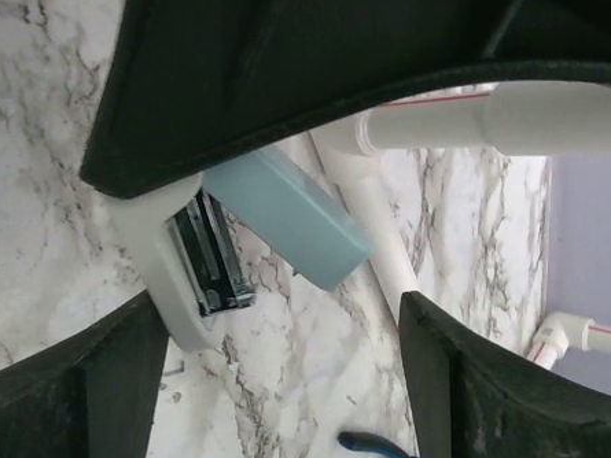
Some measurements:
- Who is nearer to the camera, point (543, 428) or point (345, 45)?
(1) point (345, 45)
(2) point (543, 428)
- 2
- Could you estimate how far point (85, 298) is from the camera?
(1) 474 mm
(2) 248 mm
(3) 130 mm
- 2
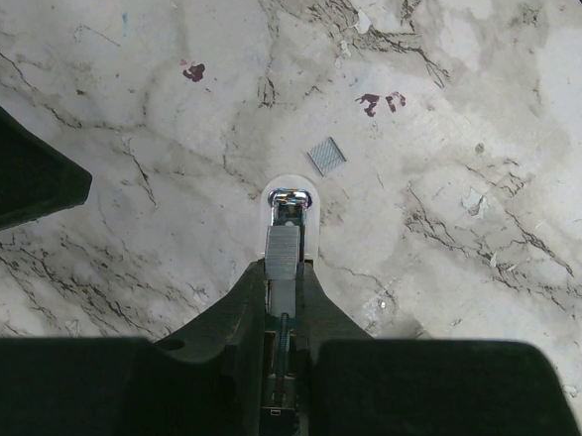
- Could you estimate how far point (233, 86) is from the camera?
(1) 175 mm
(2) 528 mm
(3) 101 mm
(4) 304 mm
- 1
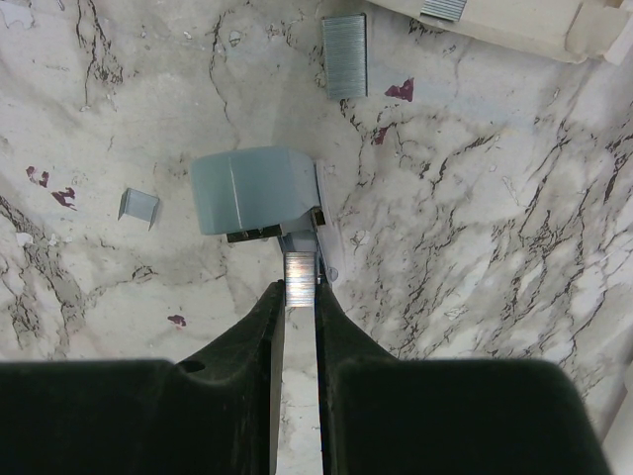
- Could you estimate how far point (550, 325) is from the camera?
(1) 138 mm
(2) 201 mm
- 2
